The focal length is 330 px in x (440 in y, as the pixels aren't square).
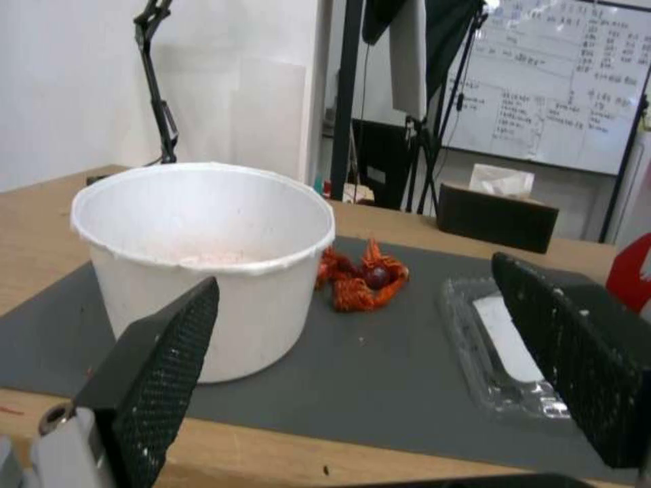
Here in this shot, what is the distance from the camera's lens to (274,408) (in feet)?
0.836

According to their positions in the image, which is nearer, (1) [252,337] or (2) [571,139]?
(1) [252,337]

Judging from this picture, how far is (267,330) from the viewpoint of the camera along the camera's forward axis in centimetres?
26.5

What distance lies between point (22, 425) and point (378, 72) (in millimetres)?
2661

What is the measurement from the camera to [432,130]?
212.6 cm

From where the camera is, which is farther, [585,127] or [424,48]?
[585,127]

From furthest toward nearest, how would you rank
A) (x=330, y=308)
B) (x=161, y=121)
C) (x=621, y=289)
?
(x=161, y=121)
(x=621, y=289)
(x=330, y=308)

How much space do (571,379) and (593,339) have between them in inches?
0.47

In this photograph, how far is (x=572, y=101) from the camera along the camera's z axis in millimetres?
2417

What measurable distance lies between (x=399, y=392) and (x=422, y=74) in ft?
3.662

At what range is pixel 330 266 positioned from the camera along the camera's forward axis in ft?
1.399

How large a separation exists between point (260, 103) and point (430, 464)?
2.147ft

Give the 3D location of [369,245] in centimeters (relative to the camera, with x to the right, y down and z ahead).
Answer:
(6.8, -0.3, 50.2)

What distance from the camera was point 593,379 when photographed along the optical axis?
76 mm

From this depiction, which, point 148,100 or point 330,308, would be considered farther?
point 148,100

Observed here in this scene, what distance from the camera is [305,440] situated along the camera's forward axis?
0.234 meters

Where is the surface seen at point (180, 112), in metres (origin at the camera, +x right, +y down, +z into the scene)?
(-0.347, -0.245, 0.793)

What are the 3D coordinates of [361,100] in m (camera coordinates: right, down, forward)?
(0.292, -0.885, 2.651)

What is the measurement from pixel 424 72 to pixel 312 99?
0.598 metres

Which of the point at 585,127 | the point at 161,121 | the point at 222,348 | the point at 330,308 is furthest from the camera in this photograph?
the point at 585,127

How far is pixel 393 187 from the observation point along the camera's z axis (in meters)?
2.672

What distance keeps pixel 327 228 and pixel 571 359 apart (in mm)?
252

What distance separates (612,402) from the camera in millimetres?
71
